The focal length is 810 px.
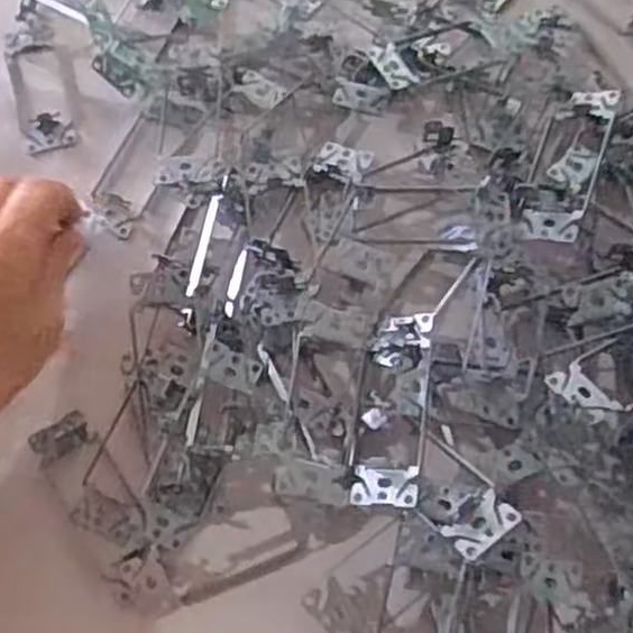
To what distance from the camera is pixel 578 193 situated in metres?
0.480

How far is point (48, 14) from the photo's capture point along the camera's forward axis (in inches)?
21.89

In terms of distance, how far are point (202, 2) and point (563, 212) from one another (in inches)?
11.22

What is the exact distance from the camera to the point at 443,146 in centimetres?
51.4

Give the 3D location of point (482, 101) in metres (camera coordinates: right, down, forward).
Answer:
(0.103, -0.136, 0.536)

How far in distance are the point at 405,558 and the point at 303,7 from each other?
38.2 centimetres

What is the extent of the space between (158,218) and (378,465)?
20.6 centimetres

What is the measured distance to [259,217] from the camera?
502 mm

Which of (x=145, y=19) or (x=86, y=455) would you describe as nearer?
(x=86, y=455)

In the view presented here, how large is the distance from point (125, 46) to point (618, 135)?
30.7 cm

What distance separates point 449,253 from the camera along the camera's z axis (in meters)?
0.491

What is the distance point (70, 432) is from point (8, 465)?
0.123 feet

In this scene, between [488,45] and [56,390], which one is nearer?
[56,390]

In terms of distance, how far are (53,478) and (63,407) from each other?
4.1 cm

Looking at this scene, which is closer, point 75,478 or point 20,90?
point 75,478

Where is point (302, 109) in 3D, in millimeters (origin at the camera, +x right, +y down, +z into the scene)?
(-10, -134, 534)

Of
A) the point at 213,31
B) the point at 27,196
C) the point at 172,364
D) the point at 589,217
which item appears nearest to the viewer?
the point at 27,196

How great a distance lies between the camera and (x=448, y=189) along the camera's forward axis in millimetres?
495

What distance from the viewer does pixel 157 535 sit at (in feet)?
1.334

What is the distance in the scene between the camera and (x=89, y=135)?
522mm

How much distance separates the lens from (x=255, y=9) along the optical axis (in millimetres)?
575

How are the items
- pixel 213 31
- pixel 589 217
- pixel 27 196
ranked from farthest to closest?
pixel 213 31, pixel 589 217, pixel 27 196

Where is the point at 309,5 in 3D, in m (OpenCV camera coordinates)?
(-0.007, -0.217, 0.576)
